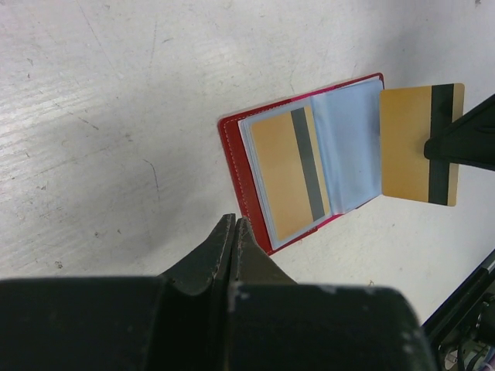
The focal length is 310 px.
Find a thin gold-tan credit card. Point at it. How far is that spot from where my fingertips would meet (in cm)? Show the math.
Where the fingertips would meet: pixel (235, 224), depth ≈ 14.9 cm
Thin gold-tan credit card: pixel (414, 114), depth ≈ 21.1 cm
Ahead = object depth - fingertip depth = 21.1 - 14.9 = 6.2 cm
Right of the fingertips ≈ 12.3 cm
Down from the fingertips ≈ -7.0 cm
Straight-line distance = sqrt(ahead^2 + right^2 + down^2) = sqrt(6.2^2 + 12.3^2 + (-7.0)^2) = 15.5 cm
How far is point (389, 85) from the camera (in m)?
0.266
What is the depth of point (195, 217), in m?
0.194
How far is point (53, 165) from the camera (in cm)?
15.3
